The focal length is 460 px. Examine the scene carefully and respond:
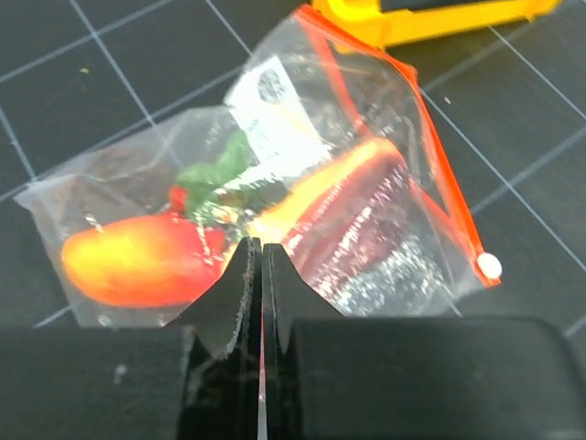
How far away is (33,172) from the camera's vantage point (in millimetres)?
359

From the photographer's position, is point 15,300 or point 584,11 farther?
point 584,11

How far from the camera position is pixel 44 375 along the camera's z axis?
0.032 metres

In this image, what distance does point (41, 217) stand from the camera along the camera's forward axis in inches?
13.25

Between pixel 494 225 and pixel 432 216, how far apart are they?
93 millimetres

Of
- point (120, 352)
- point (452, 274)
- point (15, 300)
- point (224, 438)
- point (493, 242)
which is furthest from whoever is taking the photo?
point (493, 242)

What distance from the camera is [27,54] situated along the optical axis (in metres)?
0.397

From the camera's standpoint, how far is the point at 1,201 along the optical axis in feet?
1.146

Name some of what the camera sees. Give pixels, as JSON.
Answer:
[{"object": "orange-red tomato", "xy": [130, 260]}, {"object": "dark-red slab", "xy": [360, 230]}, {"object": "white slider", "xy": [489, 263]}]

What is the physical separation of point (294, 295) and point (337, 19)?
317 mm

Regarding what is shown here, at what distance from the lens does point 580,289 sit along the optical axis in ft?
1.162

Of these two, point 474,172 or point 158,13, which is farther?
point 158,13

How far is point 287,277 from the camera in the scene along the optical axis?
0.111 meters

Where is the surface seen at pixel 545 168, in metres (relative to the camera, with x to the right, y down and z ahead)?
(0.208, -0.043, 0.387)

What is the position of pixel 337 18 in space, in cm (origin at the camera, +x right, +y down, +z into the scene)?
(3.5, -15.9, 35.9)

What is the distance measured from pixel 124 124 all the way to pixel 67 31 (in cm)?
11.9

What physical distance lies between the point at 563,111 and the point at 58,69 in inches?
17.55

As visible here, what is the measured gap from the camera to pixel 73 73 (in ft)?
1.287
